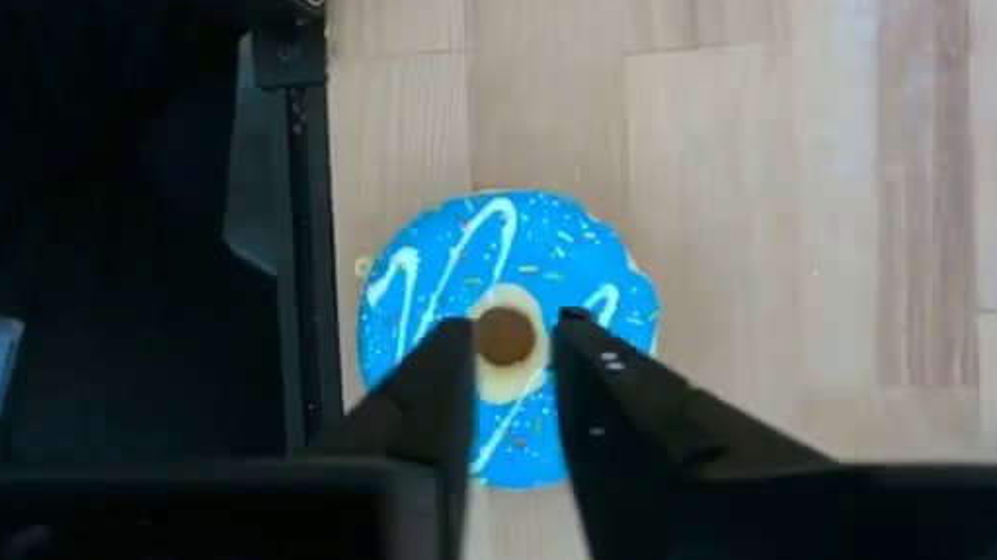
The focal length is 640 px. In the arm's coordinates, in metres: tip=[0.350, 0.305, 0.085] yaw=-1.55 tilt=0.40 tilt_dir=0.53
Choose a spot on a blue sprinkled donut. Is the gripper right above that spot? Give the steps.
Blue sprinkled donut: at (506, 338)
Where the gripper would land: (536, 294)
Gap right in the image: about -0.008 m
Gap up in the image: about -0.013 m
Image right, in the arm's axes = (cos(yaw), sin(yaw)) = (cos(-1.55), sin(-1.55)) = (0.021, -1.000)
Image up, in the arm's axes = (-sin(yaw), cos(yaw)) = (1.000, 0.021)
Move = gap right * image right + gap up * image up = -0.008 * (0.021, -1.000) + (-0.013) * (1.000, 0.021) = (-0.013, 0.008) m
Target = tip + move = (0.350, 0.305) + (-0.013, 0.008) = (0.337, 0.313) m
Length of the move = sqrt((-0.013)^2 + 0.008^2) = 0.015 m
Lined up (within 0.02 m)? 0.015 < 0.02, so yes
